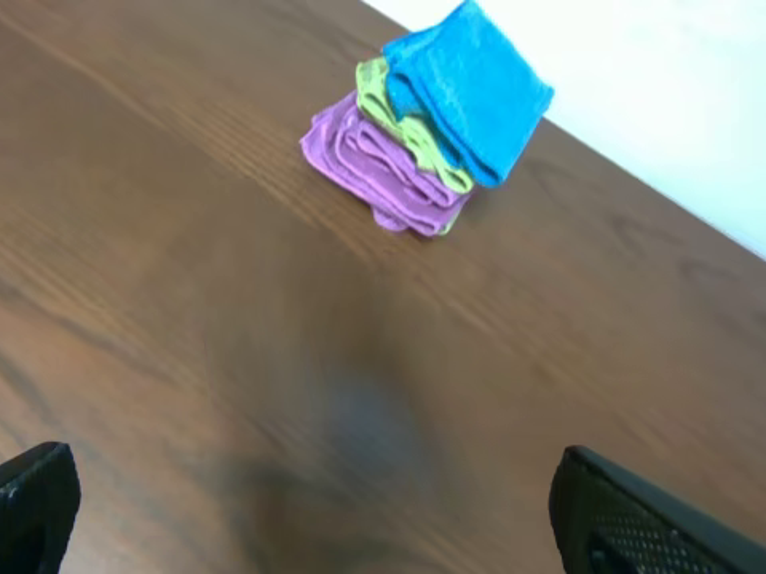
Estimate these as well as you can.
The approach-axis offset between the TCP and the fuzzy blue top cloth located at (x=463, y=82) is 36.9 cm.
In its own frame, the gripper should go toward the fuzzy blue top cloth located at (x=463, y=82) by 12.1 cm to the right and 3.9 cm up.
